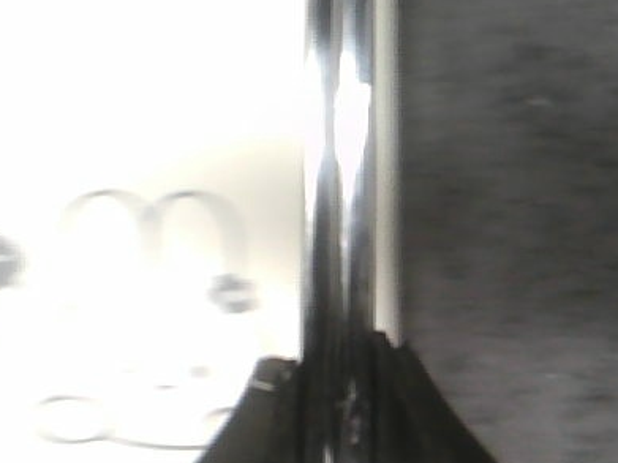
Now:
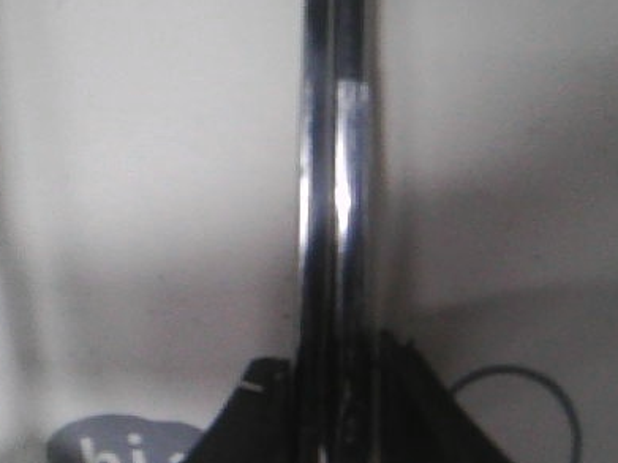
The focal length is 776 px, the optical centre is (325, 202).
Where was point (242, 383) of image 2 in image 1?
on the gripper
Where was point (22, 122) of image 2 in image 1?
out of view
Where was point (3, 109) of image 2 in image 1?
out of view
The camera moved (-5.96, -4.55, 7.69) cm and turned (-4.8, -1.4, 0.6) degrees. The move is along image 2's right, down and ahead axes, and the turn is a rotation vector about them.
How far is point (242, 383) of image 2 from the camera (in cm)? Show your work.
In image 1: it moves with the camera, so can't triangulate
Estimated depth ≈ 10.3 cm
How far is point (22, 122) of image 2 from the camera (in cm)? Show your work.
In image 1: out of view, so can't triangulate
Estimated depth ≈ 12.2 cm
